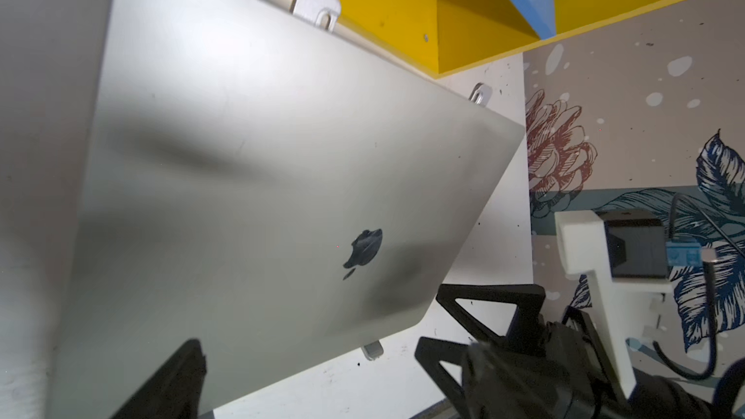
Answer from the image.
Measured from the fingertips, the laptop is 0.074 m away.
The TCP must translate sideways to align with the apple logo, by 0.019 m to the right.
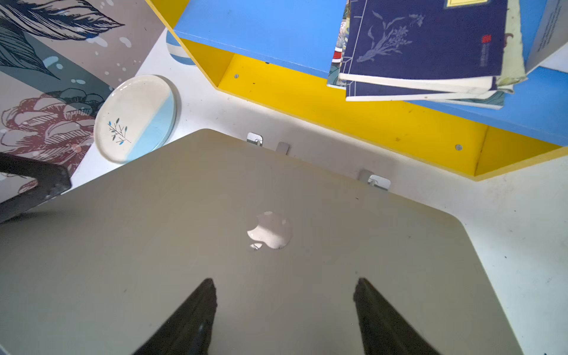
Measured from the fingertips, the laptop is 0.085 m away.
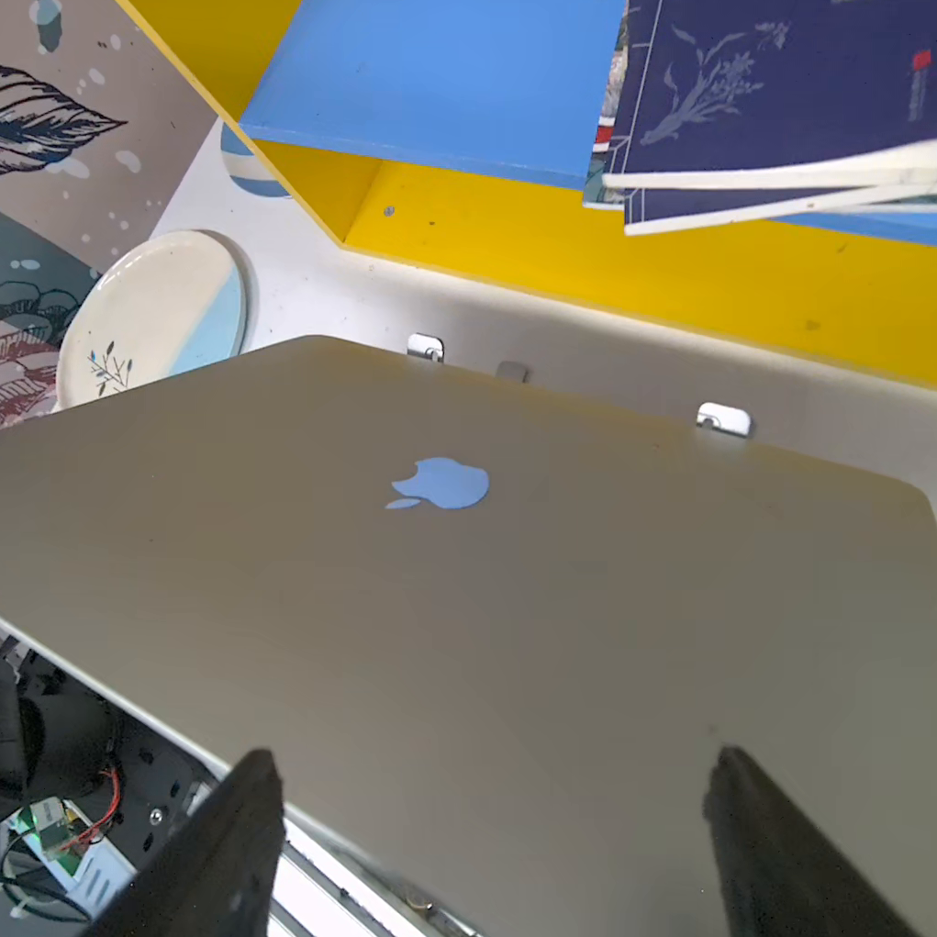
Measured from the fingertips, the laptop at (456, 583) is 0.072 m away.
